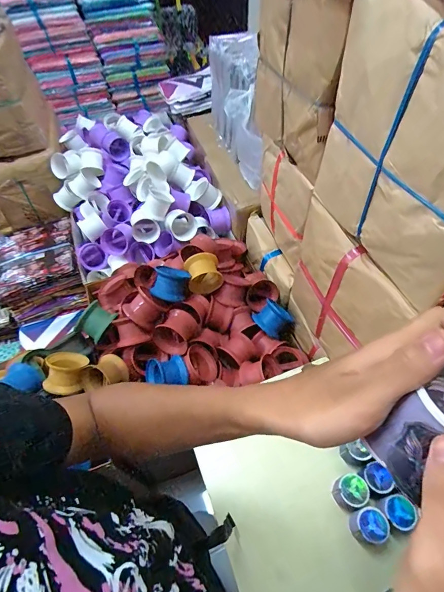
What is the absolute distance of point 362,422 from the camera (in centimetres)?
18.7

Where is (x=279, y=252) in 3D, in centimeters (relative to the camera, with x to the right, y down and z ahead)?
(19.7, -15.0, 114.7)

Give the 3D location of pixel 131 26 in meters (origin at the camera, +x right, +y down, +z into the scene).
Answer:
(-0.585, -1.745, 2.141)

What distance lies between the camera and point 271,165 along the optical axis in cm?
95.9

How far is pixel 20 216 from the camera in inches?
63.02

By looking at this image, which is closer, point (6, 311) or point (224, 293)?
point (224, 293)

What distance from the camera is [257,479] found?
0.77m

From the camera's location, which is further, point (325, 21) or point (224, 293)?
point (224, 293)

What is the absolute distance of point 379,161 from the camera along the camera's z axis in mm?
504

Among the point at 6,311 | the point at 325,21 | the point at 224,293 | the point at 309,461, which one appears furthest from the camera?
the point at 6,311

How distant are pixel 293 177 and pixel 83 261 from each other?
887mm

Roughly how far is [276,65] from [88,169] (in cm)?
101.8

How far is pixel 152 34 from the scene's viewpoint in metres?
2.17

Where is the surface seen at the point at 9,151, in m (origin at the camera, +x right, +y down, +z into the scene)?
(-0.942, -0.640, 1.470)

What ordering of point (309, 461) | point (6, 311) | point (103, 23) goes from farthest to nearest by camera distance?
point (103, 23) > point (6, 311) > point (309, 461)

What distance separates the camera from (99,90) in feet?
7.87

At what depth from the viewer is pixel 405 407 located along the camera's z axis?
0.19 meters

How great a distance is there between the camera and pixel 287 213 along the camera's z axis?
0.96 meters

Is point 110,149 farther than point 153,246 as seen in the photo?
Yes

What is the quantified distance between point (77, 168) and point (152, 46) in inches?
56.02

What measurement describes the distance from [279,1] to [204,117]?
3.285 ft

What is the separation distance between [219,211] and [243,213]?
0.15 m

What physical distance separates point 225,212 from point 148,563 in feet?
3.94
